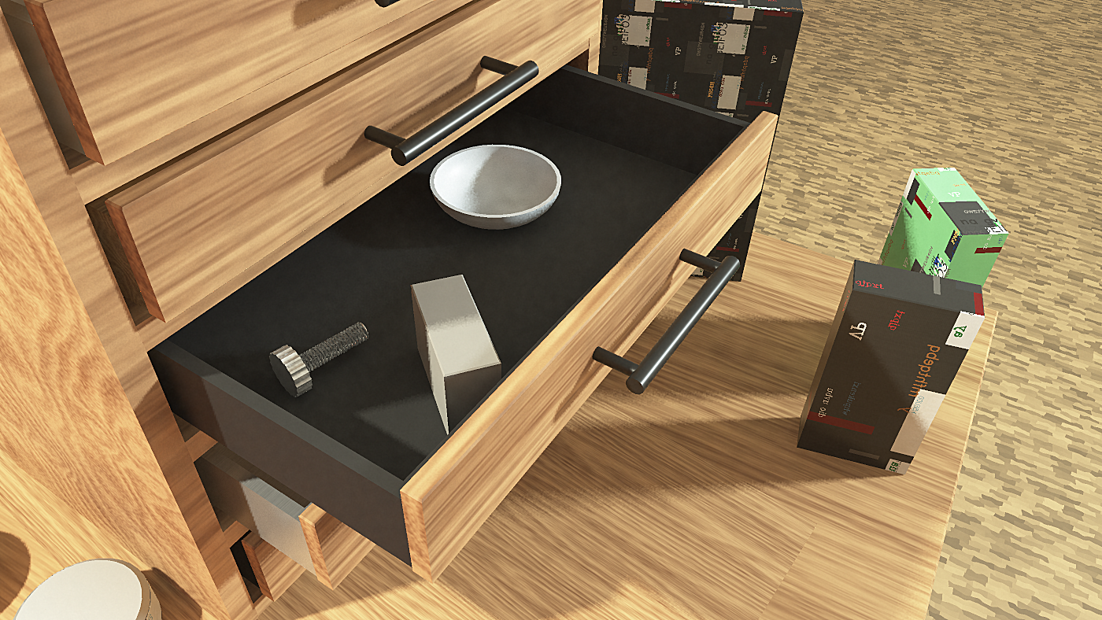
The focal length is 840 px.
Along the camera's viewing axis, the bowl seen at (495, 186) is 0.631 metres out.
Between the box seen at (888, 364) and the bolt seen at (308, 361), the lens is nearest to the bolt.
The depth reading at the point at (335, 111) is 0.435 metres.
